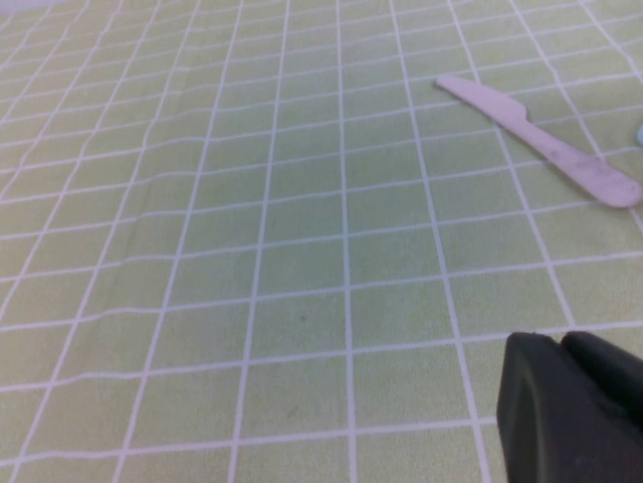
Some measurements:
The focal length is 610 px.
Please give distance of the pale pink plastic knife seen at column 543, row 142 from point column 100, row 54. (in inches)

Around 18.1 inches.

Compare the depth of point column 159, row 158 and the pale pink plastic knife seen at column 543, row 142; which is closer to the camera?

The pale pink plastic knife seen at column 543, row 142, it seems.

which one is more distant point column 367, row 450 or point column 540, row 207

Point column 540, row 207 is farther.

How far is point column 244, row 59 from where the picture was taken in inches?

About 21.5 inches from the camera.

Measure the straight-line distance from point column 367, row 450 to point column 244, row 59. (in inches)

Roughly 15.7 inches in a straight line.

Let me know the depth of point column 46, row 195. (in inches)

17.5 inches or so.

